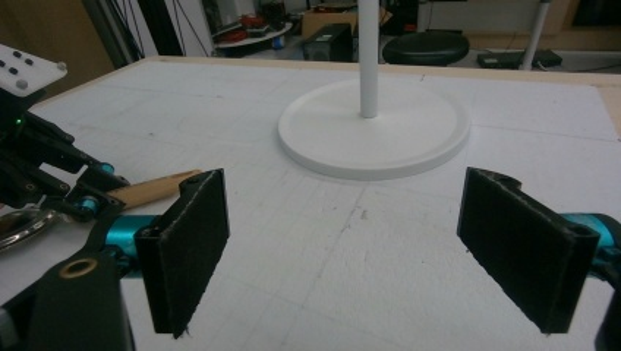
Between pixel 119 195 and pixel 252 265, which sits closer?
pixel 252 265

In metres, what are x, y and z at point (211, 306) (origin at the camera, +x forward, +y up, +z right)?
(0.204, -0.085, -0.064)

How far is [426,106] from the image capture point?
1.181 feet

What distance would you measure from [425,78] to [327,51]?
1388 millimetres

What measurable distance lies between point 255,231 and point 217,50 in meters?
2.998

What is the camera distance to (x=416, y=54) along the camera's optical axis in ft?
3.717

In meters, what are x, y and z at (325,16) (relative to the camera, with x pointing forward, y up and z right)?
(2.627, 1.311, 0.127)

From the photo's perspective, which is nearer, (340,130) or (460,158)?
(460,158)

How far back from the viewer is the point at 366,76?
326mm

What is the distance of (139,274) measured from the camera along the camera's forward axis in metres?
0.072

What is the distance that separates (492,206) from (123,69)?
774mm

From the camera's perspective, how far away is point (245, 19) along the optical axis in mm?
2952

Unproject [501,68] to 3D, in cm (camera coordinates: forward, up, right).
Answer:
(197.7, 67.0, 119.6)

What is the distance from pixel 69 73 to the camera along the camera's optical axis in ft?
5.583

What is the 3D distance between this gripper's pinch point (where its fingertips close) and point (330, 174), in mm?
183

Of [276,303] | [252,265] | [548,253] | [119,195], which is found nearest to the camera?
[548,253]

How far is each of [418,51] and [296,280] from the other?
44.62 inches

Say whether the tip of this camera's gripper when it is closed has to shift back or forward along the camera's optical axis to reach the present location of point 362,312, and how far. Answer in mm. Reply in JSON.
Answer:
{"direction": "forward", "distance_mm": 77}

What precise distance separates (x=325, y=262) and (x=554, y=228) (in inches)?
6.64

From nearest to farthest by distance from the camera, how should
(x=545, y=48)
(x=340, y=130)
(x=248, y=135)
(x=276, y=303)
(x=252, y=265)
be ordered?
(x=276, y=303)
(x=252, y=265)
(x=340, y=130)
(x=248, y=135)
(x=545, y=48)

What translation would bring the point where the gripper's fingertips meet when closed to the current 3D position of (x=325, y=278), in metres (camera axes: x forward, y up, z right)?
(0.098, -0.062, 0.001)

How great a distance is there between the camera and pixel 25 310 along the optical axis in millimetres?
59

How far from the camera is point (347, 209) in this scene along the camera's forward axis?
25.9cm

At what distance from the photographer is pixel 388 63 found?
4.080 ft

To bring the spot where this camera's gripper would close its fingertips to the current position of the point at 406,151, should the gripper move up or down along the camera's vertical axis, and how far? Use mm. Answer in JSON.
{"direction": "up", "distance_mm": 28}

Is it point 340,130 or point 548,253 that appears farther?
point 340,130

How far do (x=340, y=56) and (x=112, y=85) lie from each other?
1.444 meters
